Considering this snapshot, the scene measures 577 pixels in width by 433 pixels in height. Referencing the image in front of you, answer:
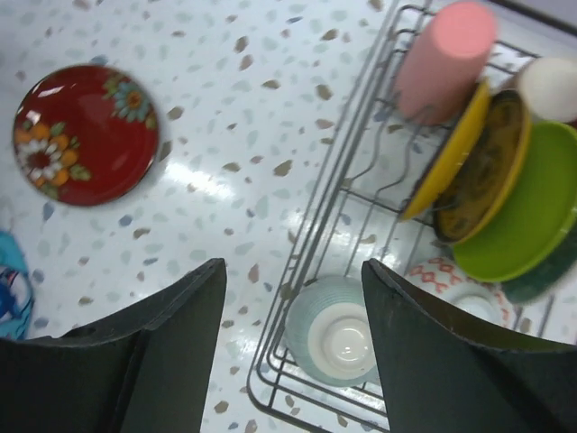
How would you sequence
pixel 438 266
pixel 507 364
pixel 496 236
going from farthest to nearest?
1. pixel 438 266
2. pixel 496 236
3. pixel 507 364

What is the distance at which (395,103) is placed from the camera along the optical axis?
40.7cm

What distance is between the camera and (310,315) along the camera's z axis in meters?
0.34

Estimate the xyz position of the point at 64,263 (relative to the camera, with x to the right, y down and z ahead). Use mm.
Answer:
(-261, 47, 396)

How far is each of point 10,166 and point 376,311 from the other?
18.14 inches

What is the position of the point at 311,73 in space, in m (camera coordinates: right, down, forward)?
(0.019, -0.175, 0.417)

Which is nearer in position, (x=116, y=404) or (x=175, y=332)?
(x=116, y=404)

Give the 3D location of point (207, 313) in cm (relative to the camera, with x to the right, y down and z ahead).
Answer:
(-3.0, 3.1, 11.9)

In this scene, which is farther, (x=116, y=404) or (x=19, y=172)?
(x=19, y=172)

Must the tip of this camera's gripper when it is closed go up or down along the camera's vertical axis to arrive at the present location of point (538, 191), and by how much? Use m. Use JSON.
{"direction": "up", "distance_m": 0.043}

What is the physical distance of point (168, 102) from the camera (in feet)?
1.35

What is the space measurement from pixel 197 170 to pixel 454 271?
0.969 feet

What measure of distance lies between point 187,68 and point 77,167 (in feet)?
0.55

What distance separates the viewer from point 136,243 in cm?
39.9

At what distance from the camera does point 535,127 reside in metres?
0.31

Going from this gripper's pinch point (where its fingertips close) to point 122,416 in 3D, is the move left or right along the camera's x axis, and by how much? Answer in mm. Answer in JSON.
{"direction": "left", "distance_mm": 32}

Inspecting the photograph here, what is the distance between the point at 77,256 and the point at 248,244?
0.19m

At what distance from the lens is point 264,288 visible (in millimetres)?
400

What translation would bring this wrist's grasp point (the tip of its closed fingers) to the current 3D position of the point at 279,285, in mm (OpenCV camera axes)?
(-17, 54, 251)

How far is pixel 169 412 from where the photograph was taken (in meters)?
0.09

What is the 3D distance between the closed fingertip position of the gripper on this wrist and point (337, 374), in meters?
0.22

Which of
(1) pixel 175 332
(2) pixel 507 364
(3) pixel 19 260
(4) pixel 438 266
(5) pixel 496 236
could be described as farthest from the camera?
(3) pixel 19 260

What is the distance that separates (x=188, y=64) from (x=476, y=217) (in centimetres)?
35.4

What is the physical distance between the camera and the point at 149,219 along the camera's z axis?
1.317 feet

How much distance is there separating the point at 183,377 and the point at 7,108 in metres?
0.47

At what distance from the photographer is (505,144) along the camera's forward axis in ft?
1.03
